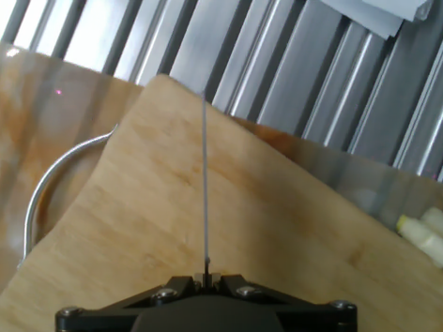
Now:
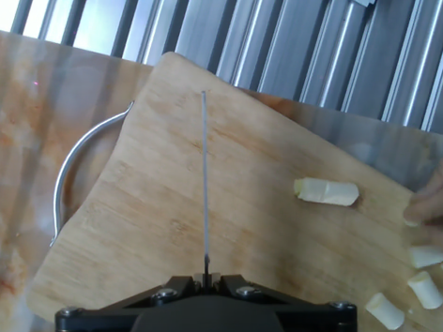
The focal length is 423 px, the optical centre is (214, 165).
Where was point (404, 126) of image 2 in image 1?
[418, 174]
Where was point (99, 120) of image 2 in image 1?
[83, 139]
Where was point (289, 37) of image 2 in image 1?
[296, 67]
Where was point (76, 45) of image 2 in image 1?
[67, 58]
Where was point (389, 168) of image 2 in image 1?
[395, 220]
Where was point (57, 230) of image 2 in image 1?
[26, 251]
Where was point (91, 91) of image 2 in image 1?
[77, 108]
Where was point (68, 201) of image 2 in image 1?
[43, 220]
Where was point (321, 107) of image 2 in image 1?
[324, 146]
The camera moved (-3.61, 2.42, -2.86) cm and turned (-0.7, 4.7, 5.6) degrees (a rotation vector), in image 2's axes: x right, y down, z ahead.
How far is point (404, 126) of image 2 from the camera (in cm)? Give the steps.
Match in image 1: (418, 174)
Lens distortion: small
Corrected for the turn = (418, 174) rotated by (0.7, -4.7, -5.6) degrees = (376, 151)
Shift in x = 376 - 404 = -28 px
Pixels from centre = 376 - 214 = 162 px
Depth = (focal length · move right - pixels from centre · move ahead) / shift = (423 · (-3.61) - 162 · (-2.86)) / (-28) = (-1527.03 - (-463.32)) / (-28) = -1063.71 / (-28) = 38.0 cm
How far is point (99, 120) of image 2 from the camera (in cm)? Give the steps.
Match in image 1: (83, 139)
Lens distortion: small
Corrected for the turn = (83, 139) rotated by (0.7, -4.7, -5.6) degrees = (42, 148)
Shift in x = 42 - 99 = -57 px
Pixels from centre = 42 - 214 = -172 px
Depth = (focal length · move right - pixels from centre · move ahead) / shift = (423 · (-3.61) - (-172) · (-2.86)) / (-57) = (-1527.03 - 491.92) / (-57) = -2018.95 / (-57) = 35.4 cm
